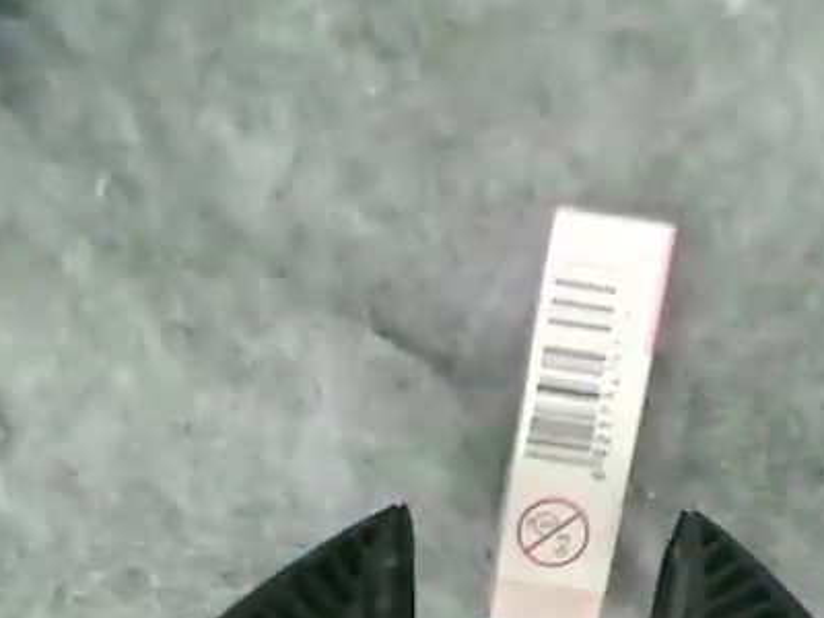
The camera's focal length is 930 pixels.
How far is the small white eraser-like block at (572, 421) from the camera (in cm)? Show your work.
Real span ≈ 1.6 cm
Opposite edges: (520, 412), (638, 434)
Span in the image = sqrt((638 - 520)^2 + (434 - 412)^2) = 120 px
Depth = focal length * real span / span in the image = 930 * 1.6 / 120 = 12.4 cm
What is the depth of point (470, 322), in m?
0.136
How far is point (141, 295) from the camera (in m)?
0.133
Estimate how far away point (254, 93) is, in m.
0.127
